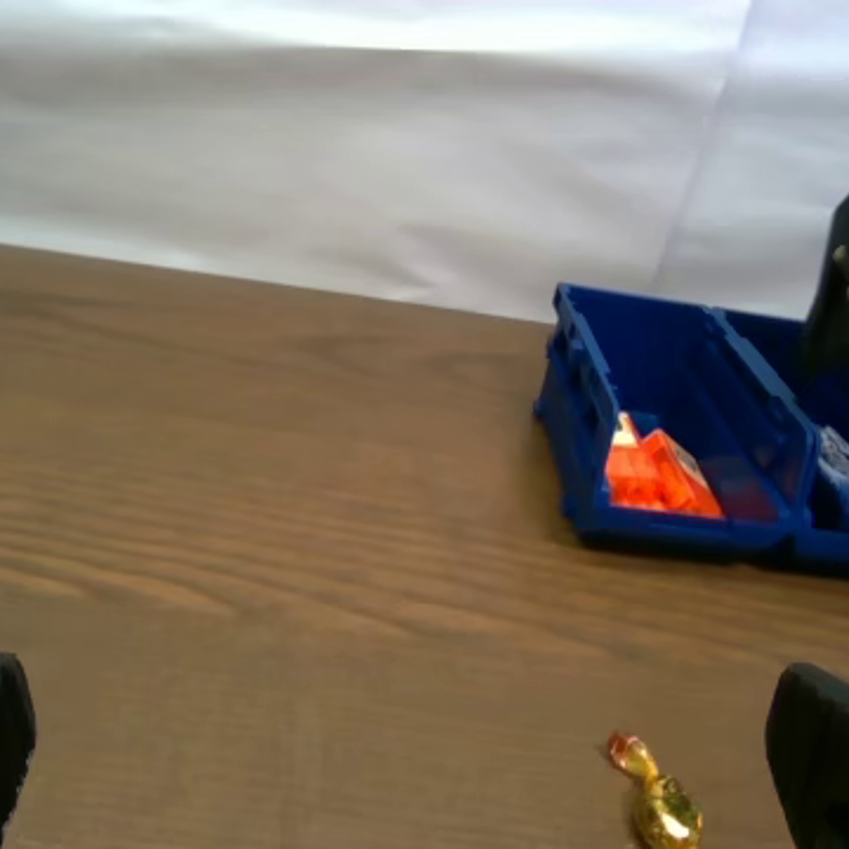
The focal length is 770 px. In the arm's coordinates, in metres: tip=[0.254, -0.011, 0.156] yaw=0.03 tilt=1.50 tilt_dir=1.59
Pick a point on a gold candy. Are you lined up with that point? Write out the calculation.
Gold candy: at (666, 812)
Going straight down, the gripper lands: below the picture
Offset right in the picture ~ 0.115 m
Offset up in the picture ~ 0.097 m
Picture right, in the arm's axes = (cos(yaw), sin(yaw)) = (cos(0.03), sin(0.03)) = (1.000, 0.030)
Picture up, in the arm's axes = (-sin(yaw), cos(yaw)) = (-0.030, 1.000)
Move = offset right * picture right + offset up * picture up = 0.115 * (1.000, 0.030) + 0.097 * (-0.030, 1.000) = (0.112, 0.100) m
New position = tip + move = (0.254, -0.011) + (0.112, 0.100) = (0.366, 0.089) m
Distance to move = sqrt(0.112**2 + 0.100**2) = 0.150 m
Lined up (within 0.02 m)? 0.150 >= 0.02, so no
